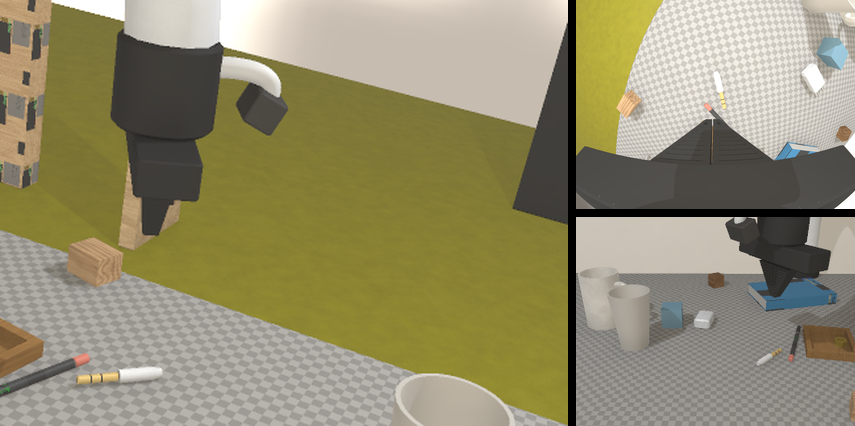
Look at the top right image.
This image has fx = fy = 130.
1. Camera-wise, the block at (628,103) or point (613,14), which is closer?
The block at (628,103).
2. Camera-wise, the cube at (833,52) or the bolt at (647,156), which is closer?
The cube.
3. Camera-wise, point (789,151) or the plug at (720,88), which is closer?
The plug at (720,88).
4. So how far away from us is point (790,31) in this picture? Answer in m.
Approximately 0.168 m.
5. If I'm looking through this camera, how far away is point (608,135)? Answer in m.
Approximately 1.230 m.
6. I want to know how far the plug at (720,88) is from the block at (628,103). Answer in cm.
Approximately 15.5 cm.
